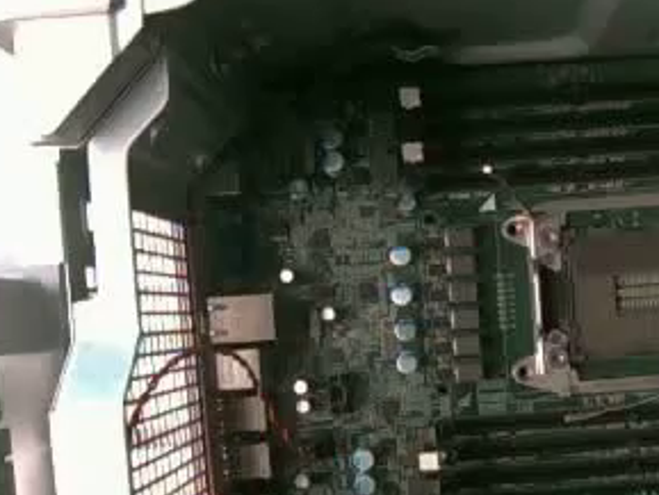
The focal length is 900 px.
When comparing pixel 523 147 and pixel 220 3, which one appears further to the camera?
pixel 523 147

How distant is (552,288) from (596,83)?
0.08 m

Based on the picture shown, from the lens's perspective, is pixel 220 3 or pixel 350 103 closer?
pixel 220 3

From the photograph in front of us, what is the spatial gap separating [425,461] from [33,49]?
0.19 meters

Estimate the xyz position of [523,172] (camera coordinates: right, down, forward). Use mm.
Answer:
(76, -29, 347)

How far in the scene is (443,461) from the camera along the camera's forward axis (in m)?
0.33

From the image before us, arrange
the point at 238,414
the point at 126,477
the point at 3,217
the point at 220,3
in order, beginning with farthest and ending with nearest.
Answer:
the point at 3,217, the point at 238,414, the point at 220,3, the point at 126,477

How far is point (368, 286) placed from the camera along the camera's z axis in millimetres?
353

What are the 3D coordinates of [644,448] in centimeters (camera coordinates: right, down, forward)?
(12.2, 7.8, 33.1)

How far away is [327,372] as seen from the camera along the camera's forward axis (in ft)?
1.16

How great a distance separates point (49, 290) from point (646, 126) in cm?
25.0

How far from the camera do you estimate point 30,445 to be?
0.39 metres

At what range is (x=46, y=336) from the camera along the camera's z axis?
388 millimetres

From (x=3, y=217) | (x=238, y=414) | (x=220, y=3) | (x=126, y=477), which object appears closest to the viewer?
(x=126, y=477)

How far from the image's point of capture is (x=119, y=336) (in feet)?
0.74

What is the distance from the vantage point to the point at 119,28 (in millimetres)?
217

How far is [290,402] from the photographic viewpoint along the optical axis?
13.77 inches

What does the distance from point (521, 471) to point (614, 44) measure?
0.550ft

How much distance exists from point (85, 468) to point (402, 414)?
16.3cm

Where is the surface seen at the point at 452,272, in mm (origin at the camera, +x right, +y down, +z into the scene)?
(48, 10, 344)

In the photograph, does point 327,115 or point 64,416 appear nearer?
point 64,416

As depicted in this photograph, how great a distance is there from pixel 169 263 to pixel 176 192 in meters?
0.02

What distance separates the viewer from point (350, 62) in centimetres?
34.6
